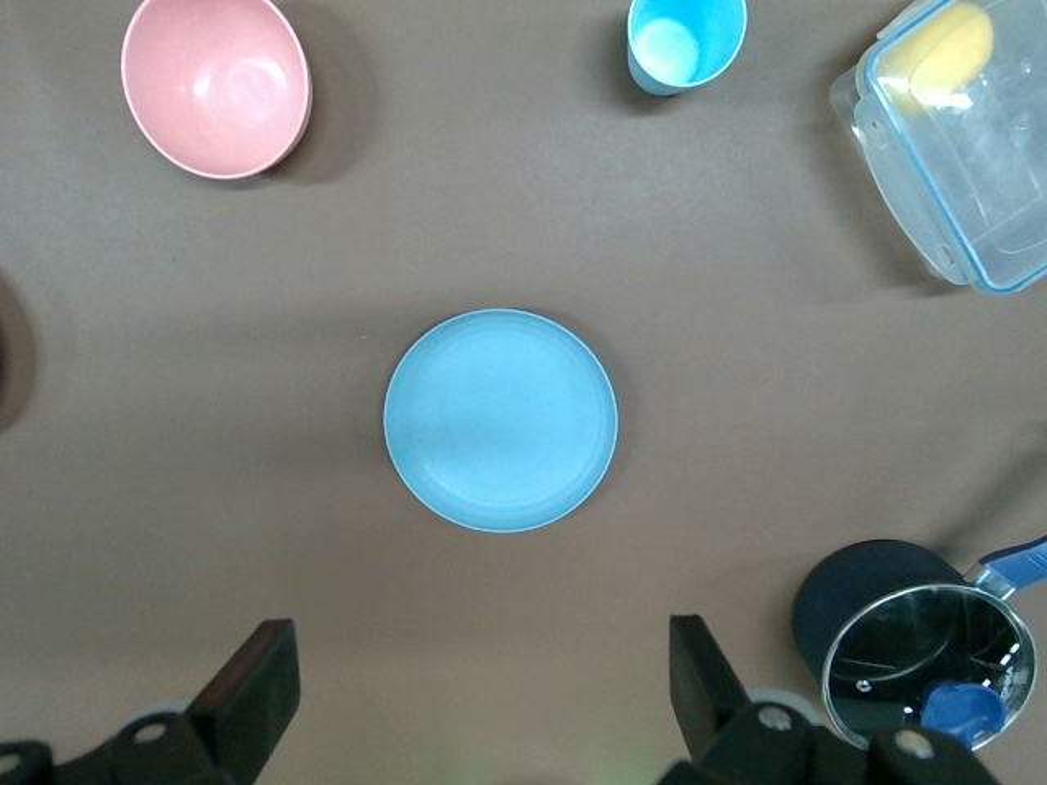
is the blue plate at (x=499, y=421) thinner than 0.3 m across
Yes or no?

yes

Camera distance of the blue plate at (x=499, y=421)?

56.8 cm

